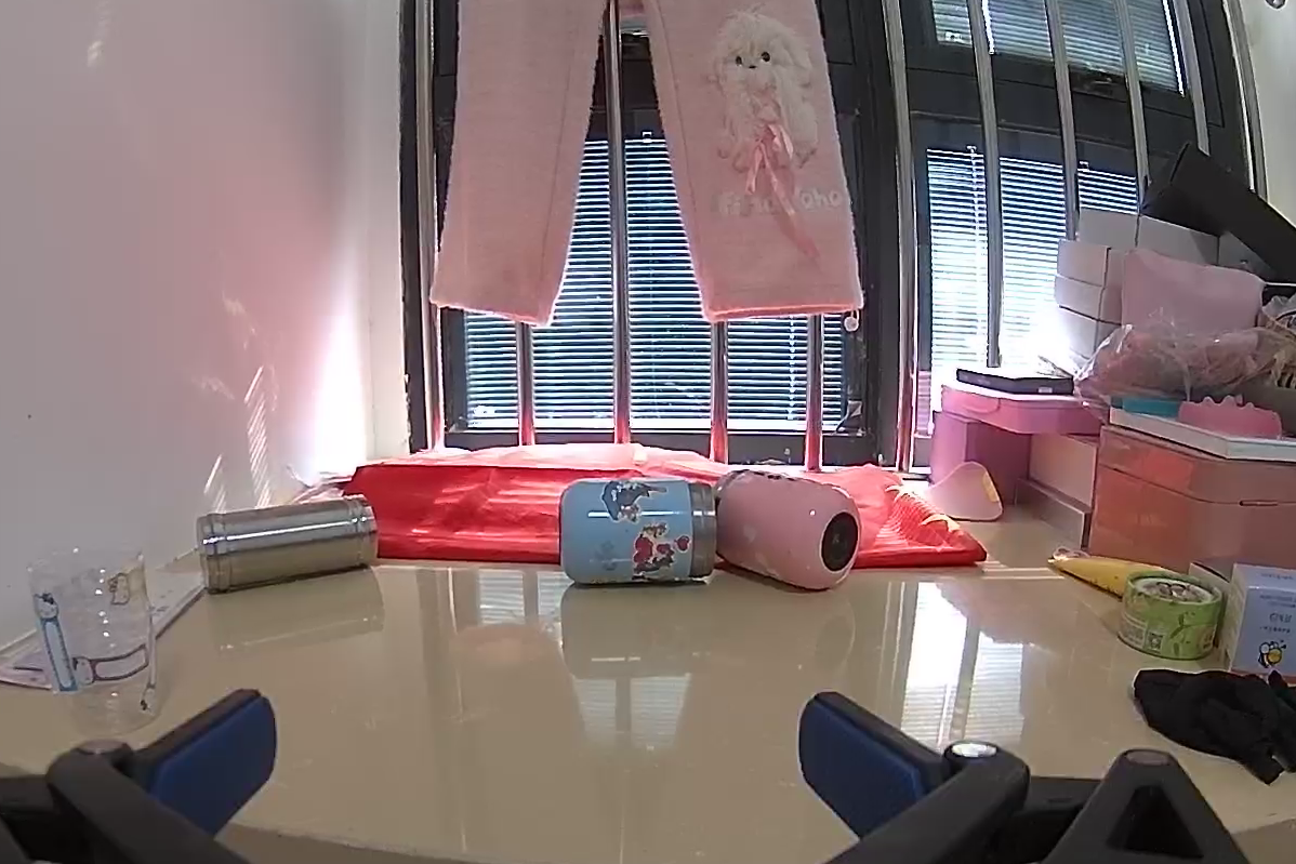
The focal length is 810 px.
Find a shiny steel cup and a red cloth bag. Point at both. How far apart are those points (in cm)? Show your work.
Shiny steel cup: at (324, 535), depth ~ 63.5 cm
Red cloth bag: at (450, 505), depth ~ 79.5 cm
Difference across the image ~ 9.0 cm
Depth difference = 79.5 - 63.5 = 16.0 cm
Total distance = sqrt(difference across the image**2 + depth difference**2) = sqrt(9.0**2 + 16.0**2) = 18.4 cm
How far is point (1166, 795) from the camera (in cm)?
6.5
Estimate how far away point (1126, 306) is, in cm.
69.0
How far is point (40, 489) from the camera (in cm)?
52.4
